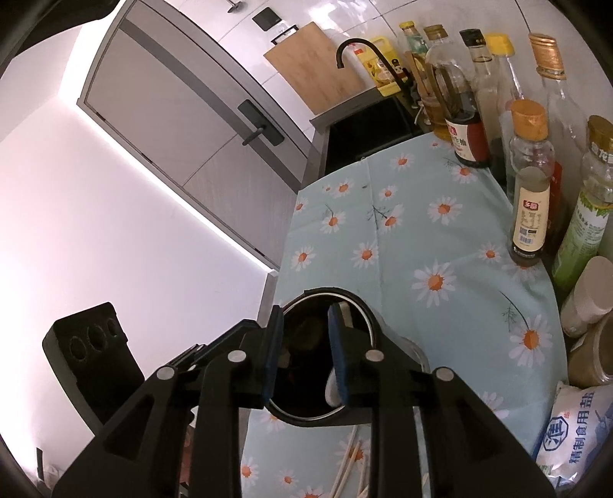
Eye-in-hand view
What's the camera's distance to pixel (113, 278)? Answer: Its depth is about 3.2 ft.
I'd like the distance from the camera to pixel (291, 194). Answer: About 4.4 ft from the camera.
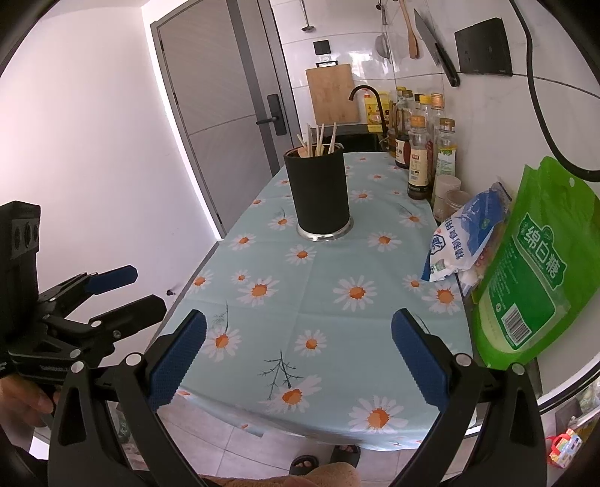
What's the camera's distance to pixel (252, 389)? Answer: Its depth is about 0.8 ft.
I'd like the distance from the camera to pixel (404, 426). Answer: About 0.5 ft from the camera.
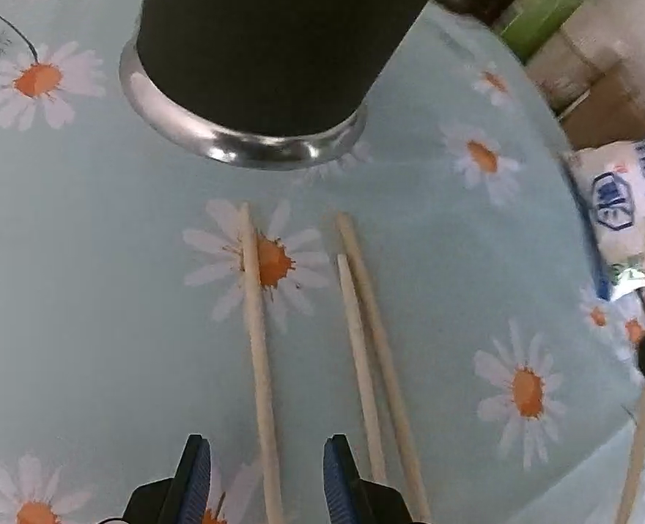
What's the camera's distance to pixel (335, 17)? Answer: Its depth is about 0.4 ft.
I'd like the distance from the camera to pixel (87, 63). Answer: About 0.6 ft from the camera.
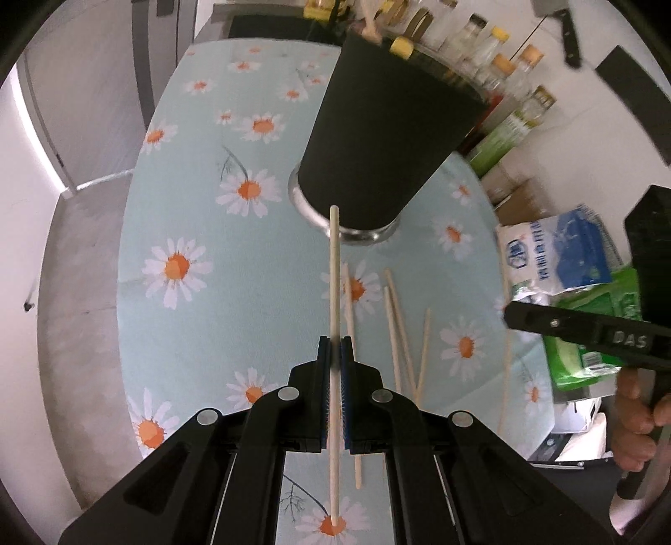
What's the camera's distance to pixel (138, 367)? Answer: Its depth is about 0.5 ft.
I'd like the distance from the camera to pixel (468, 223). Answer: About 1.0 ft from the camera.
